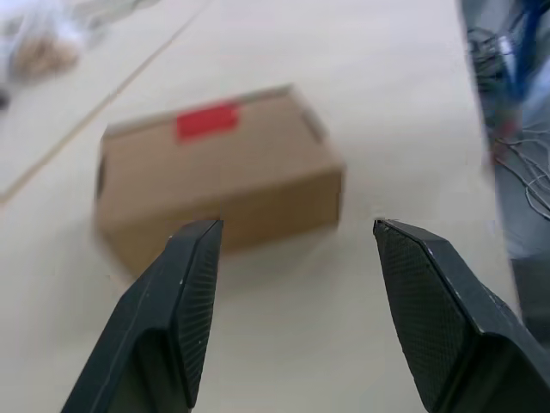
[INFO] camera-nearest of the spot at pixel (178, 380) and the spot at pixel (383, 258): the spot at pixel (178, 380)
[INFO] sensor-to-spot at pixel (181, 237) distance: 79mm
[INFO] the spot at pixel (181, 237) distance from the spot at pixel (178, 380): 30mm
